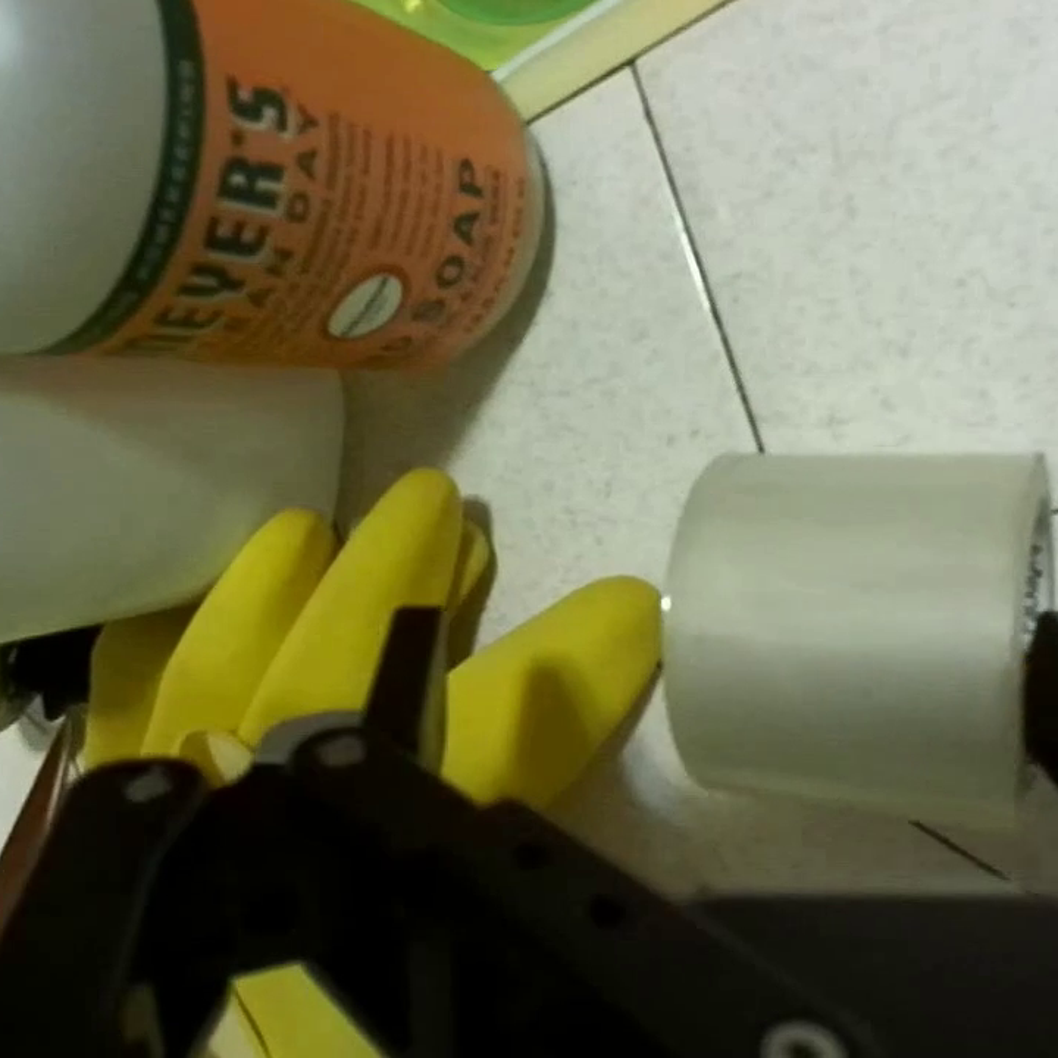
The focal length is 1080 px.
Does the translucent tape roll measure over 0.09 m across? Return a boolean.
False

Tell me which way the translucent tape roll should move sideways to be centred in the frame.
Left

